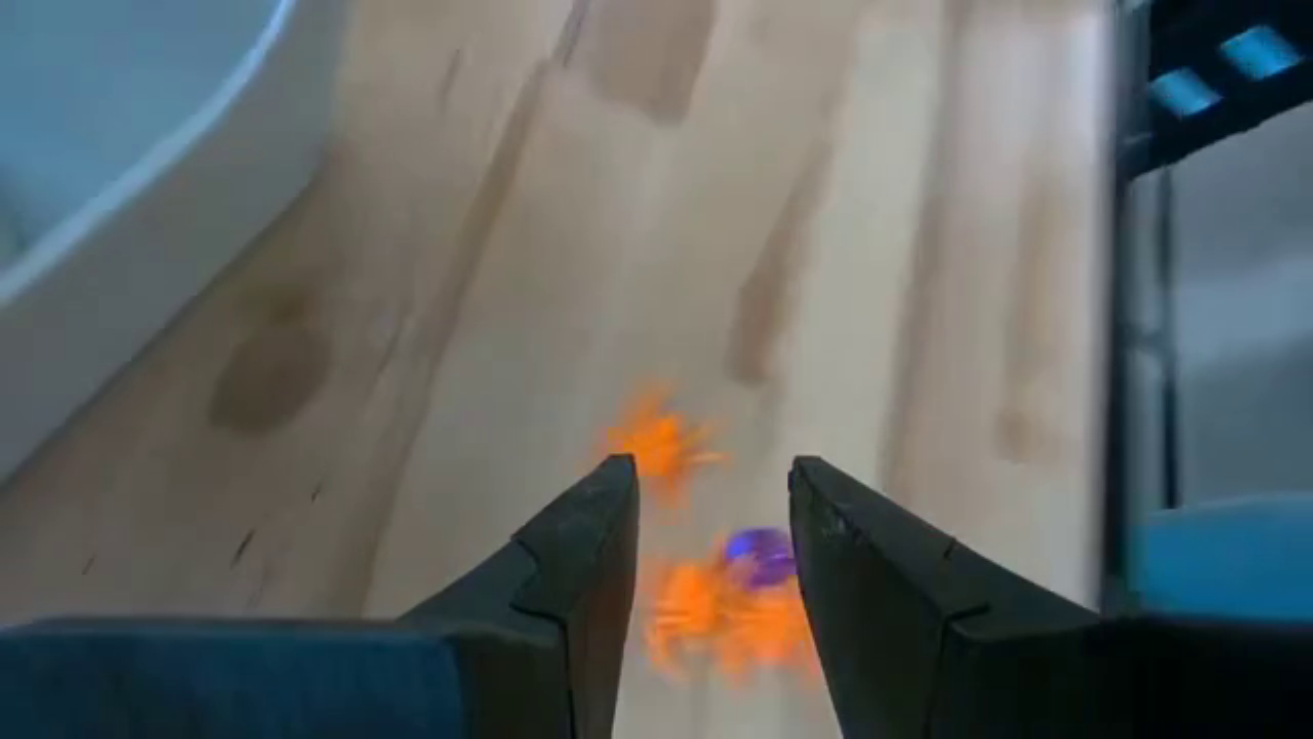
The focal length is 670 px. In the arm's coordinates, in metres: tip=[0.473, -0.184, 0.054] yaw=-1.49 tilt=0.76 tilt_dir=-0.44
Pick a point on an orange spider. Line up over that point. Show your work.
Orange spider: pixel (659, 438)
Where the gripper would land: (602, 518)
Offset right in the picture ≈ 0.015 m
Offset up in the picture ≈ 0.021 m
Picture right, in the arm's axes = (cos(yaw), sin(yaw)) = (cos(-1.49), sin(-1.49)) = (0.081, -0.997)
Picture up, in the arm's axes = (-sin(yaw), cos(yaw)) = (0.997, 0.081)
Move = offset right × picture right + offset up × picture up = 0.015 × (0.081, -0.997) + 0.021 × (0.997, 0.081) = (0.022, -0.013) m
New position = tip + move = (0.473, -0.184) + (0.022, -0.013) = (0.495, -0.197) m
Distance to move = √(0.022² + (-0.013)²) = 0.026 m
Lined up before the move (within 0.02 m)? 0.026 ≥ 0.02, so no
